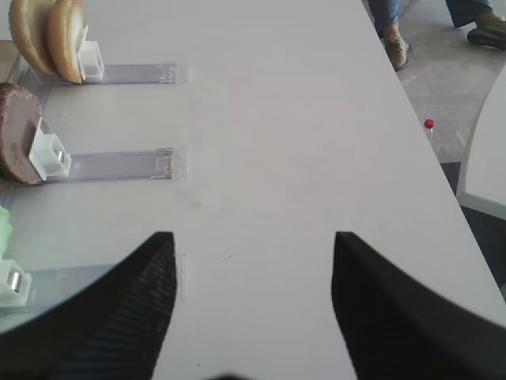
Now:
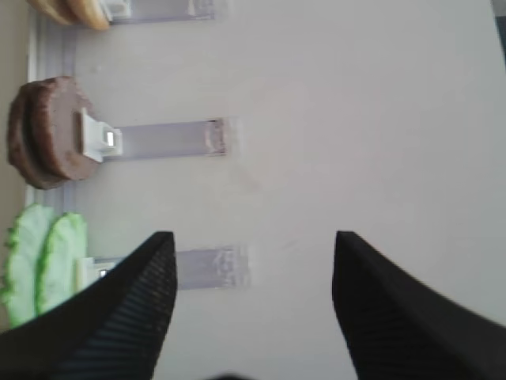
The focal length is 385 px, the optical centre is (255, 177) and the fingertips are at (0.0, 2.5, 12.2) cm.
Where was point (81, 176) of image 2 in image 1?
[21, 175]
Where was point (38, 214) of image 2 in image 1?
out of view
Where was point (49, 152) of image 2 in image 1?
out of view
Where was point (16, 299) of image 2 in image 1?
out of view
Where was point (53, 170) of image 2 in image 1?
out of view
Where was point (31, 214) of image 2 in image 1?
out of view
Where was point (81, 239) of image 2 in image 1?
[1, 238]
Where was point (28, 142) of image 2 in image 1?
out of view
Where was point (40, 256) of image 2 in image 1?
out of view
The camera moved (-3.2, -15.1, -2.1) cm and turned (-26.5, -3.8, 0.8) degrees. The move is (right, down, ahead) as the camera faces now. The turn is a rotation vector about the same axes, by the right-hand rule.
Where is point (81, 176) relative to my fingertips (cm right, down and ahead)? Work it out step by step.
In image 1: (21, 175)
Lens distortion: small
Without the rotation = (21, 175) rotated by (26.5, 3.8, -0.8) degrees = (29, -10)
Shift in y = -10 - 176 = -186 px
Pixels from centre = -10 - 177 = -187 px
Depth = (focal length × move down - pixels from centre × move ahead) / shift = (385 × (-15.1) - (-187) × (-2.1)) / (-186) = (-5813.5 - 392.7) / (-186) = -6206.2 / (-186) = 33.4 cm
Right of the camera ≈ -14.9 cm
Down from the camera ≈ -0.1 cm
From the fingertips = (right, down, depth) - fingertips = (-14.9, -0.1, 33.4) - (0.0, 2.5, 12.2) = (-14.9, -2.6, 21.2) cm
Between the fingers? no
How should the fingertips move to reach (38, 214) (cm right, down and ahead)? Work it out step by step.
In image 1: out of view, so can't triangulate
Depth by eye ≈ 27.7 cm
Right of the camera ≈ -15.4 cm
Down from the camera ≈ 2.6 cm
From the fingertips = (right, down, depth) - fingertips = (-15.4, 2.6, 27.7) - (0.0, 2.5, 12.2) = (-15.4, 0.1, 15.5) cm
Between the fingers? no
